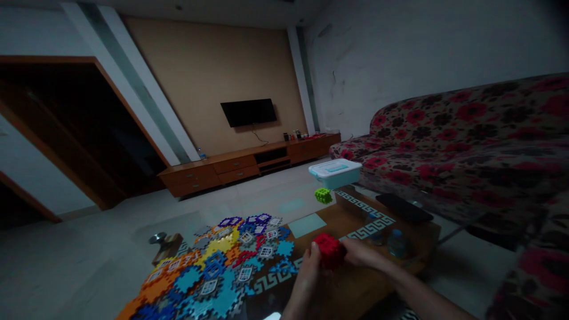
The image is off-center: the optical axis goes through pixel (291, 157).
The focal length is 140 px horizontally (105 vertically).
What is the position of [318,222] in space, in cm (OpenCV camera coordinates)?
(9.9, 31.2, 51.3)

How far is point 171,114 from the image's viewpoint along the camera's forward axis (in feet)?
5.508

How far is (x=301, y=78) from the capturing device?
2234 millimetres

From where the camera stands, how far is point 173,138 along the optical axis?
1811 millimetres

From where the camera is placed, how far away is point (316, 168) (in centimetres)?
76.4

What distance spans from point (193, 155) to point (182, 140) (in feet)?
1.043

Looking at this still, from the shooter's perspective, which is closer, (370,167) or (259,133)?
(370,167)

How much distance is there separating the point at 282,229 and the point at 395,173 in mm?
886

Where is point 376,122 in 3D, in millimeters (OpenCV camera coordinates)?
(945, -513, 1571)

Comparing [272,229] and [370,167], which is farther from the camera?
[370,167]

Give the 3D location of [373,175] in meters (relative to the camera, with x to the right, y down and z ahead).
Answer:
(0.635, 0.191, 1.099)

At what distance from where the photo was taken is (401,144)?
1372 millimetres

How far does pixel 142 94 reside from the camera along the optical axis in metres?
1.459

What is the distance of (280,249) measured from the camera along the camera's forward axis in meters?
0.425

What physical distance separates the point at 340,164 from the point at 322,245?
529mm

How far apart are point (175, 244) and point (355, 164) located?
99.6cm

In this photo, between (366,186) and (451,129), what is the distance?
2.827ft

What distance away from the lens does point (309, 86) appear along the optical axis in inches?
91.13

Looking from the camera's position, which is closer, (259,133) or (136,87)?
(136,87)

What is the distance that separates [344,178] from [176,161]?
228.8 centimetres

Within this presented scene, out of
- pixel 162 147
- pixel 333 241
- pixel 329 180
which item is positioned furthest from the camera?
pixel 162 147

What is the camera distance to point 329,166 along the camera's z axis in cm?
76.2

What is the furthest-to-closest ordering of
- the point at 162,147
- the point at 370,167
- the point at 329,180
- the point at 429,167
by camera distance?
1. the point at 162,147
2. the point at 370,167
3. the point at 429,167
4. the point at 329,180
